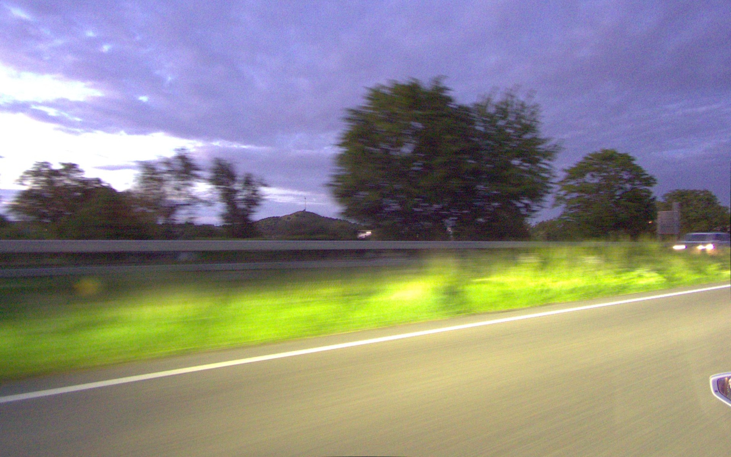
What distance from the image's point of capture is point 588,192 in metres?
40.2

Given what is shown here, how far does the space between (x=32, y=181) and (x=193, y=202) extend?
45386mm

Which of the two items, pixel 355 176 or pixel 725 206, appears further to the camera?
pixel 725 206

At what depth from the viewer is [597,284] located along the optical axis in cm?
905

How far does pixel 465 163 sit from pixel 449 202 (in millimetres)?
3329

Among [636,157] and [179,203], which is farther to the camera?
[636,157]

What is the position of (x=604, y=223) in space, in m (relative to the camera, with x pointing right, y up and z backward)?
(23.56, 0.72, -37.45)

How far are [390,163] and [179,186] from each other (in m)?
17.2

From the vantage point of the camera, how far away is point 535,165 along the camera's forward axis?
27056mm

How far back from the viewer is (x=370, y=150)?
2346 centimetres

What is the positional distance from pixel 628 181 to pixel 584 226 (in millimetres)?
7750

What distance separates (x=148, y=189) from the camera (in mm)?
28676

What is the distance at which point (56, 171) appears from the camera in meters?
54.8

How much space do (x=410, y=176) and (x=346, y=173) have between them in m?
4.96

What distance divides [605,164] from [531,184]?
77.2 ft

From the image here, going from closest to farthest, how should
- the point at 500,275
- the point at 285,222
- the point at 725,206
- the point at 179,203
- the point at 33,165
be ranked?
the point at 500,275 → the point at 179,203 → the point at 285,222 → the point at 33,165 → the point at 725,206

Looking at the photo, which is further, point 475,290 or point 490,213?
point 490,213

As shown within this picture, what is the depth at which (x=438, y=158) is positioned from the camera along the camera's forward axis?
2456 centimetres

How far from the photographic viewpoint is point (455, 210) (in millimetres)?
28410

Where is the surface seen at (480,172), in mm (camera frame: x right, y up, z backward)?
(7380, 3716, -24628)

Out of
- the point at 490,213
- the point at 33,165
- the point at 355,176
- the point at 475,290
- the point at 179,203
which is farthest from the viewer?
the point at 33,165

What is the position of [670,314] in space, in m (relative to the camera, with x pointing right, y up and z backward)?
(5.61, -1.48, -6.96)

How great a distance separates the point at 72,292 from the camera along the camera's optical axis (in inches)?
170
